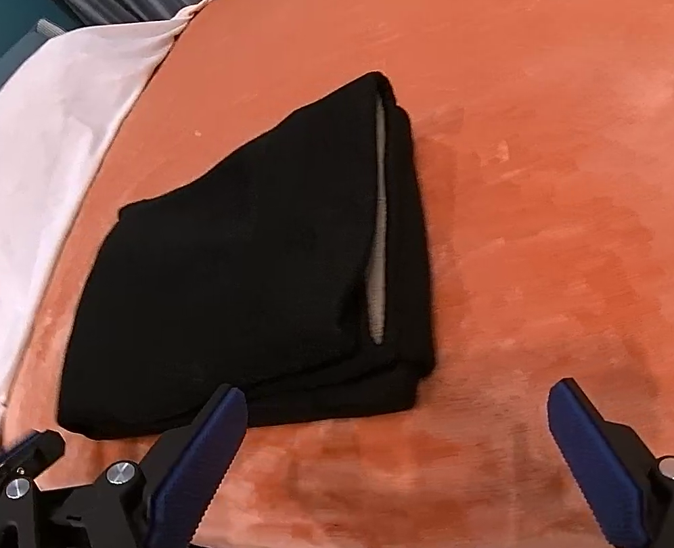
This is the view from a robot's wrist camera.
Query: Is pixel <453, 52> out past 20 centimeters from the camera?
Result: Yep
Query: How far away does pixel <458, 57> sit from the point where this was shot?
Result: Roughly 29.5 centimeters
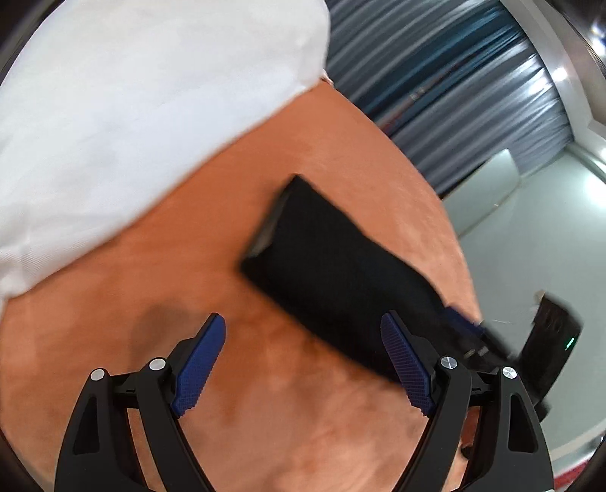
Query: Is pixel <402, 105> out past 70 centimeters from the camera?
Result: Yep
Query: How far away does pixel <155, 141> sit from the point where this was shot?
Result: Roughly 17.2 centimeters
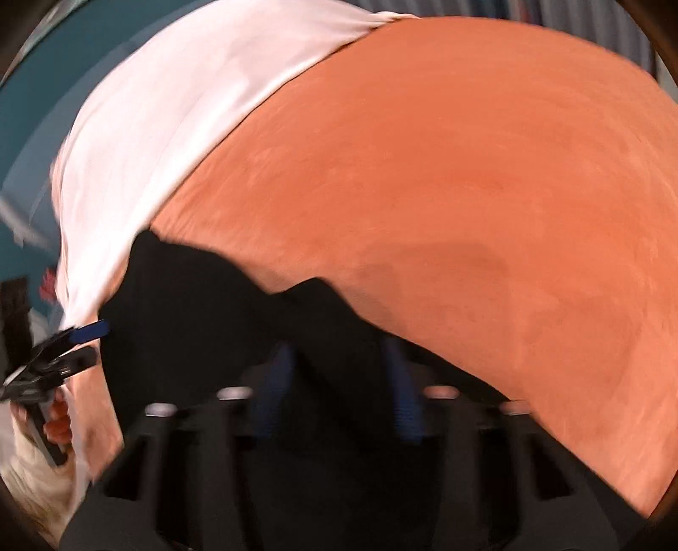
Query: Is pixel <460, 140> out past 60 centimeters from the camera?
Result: Nope
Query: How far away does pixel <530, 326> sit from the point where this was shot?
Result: Roughly 12.7 centimeters
